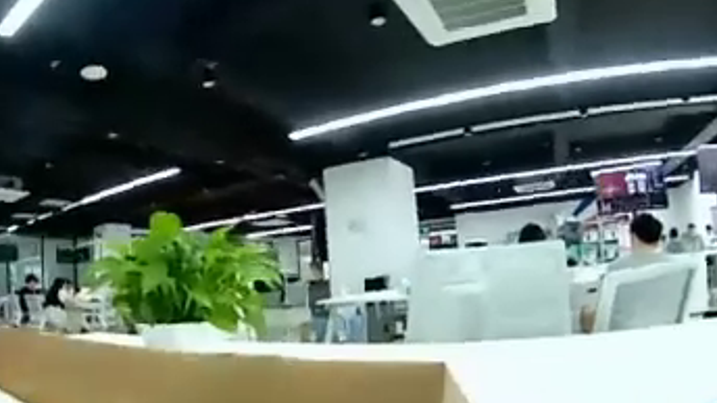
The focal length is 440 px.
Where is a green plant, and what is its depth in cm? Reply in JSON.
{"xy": [171, 278], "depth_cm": 74.3}
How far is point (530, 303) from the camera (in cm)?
102.6
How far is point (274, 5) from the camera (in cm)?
257.6
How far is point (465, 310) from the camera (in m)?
1.114
